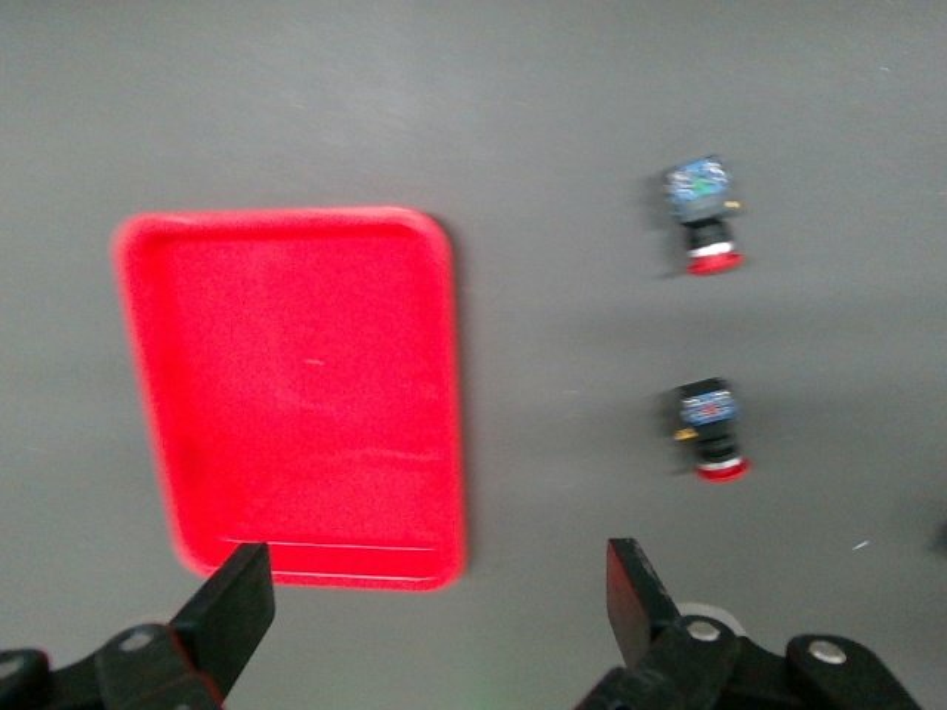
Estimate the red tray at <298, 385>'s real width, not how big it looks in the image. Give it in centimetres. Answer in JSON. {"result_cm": 27.4}
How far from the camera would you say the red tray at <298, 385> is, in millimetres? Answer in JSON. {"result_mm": 489}
